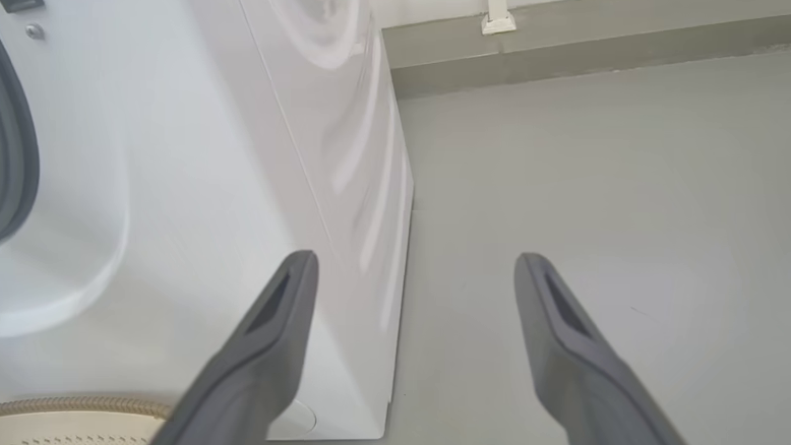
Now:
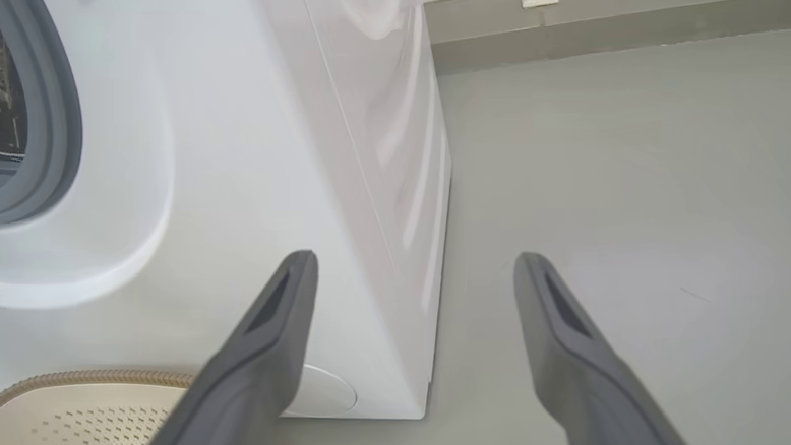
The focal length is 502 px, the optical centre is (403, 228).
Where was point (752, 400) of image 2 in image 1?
[694, 411]
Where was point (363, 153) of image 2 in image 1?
[317, 182]
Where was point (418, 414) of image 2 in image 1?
[378, 434]
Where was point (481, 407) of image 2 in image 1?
[440, 425]
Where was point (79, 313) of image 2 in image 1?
[36, 341]
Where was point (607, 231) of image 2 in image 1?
[561, 250]
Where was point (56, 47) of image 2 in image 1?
[13, 84]
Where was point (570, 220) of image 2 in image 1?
[527, 240]
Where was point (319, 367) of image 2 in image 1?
hidden
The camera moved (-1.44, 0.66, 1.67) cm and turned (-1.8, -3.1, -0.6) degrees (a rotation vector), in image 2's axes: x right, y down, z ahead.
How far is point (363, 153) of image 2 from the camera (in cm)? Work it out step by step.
In image 1: (317, 182)
Lens distortion: small
Corrected for the turn = (317, 182) rotated by (1.8, 3.1, 0.6) degrees = (345, 166)
Shift in x = 345 - 363 = -18 px
Pixels from centre = 345 - 403 = -58 px
Depth = (focal length · move right - pixels from centre · move ahead) / shift = (502 · (-1.44) - (-58) · 1.67) / (-18) = (-722.88 - (-96.86)) / (-18) = -626.02 / (-18) = 34.8 cm
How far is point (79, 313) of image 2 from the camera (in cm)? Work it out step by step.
In image 1: (36, 341)
Lens distortion: small
Corrected for the turn = (36, 341) rotated by (1.8, 3.1, 0.6) degrees = (77, 317)
Shift in y = 317 - 313 = 4 px, too small to triangulate
Estimated depth ≈ 42.3 cm
